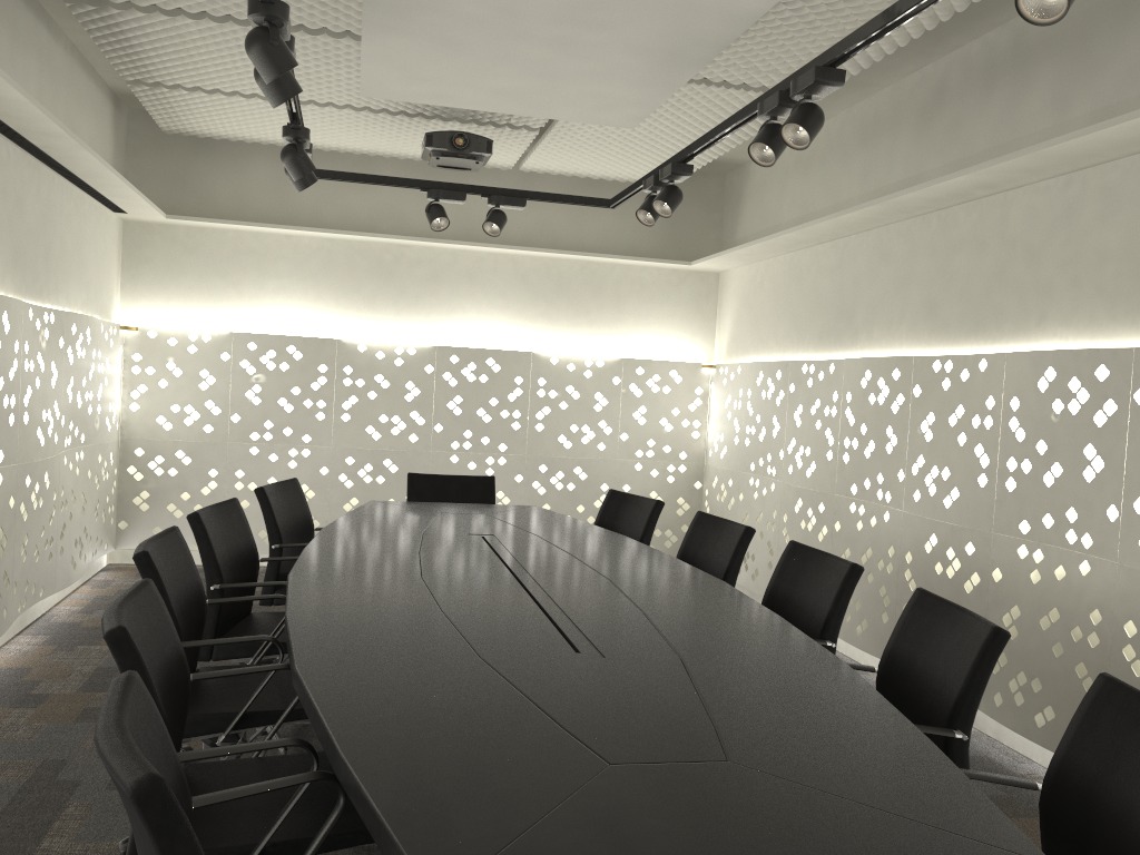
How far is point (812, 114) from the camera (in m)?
2.615
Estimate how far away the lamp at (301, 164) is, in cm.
379.1
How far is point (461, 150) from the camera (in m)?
4.793
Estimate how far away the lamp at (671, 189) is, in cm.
382.9
